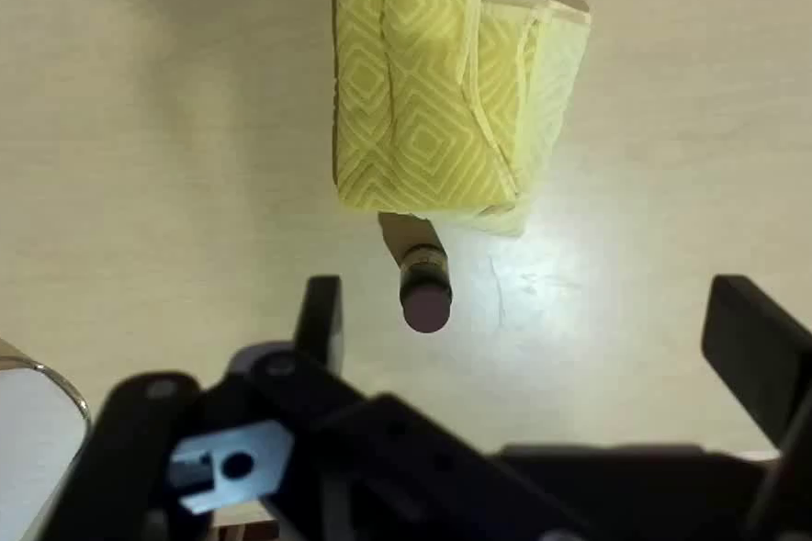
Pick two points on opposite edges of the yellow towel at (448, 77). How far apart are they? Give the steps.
Physical span ≈ 19.5 cm
Edge pixels: (337, 58), (568, 98)
Span in pixels = √((568 - 337)² + (98 - 58)²) = 234 px
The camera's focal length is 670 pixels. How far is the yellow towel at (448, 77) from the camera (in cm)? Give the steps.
Distance from the camera = focal length · physical span / span in pixels = 670 · 19.5 / 234 = 55.8 cm
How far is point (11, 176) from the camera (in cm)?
61.9
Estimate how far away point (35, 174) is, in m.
0.618
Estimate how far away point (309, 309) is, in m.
0.135
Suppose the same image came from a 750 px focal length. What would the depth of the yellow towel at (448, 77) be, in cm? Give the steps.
Distance from the camera = focal length · physical span / span in pixels = 750 · 19.5 / 234 = 62.5 cm
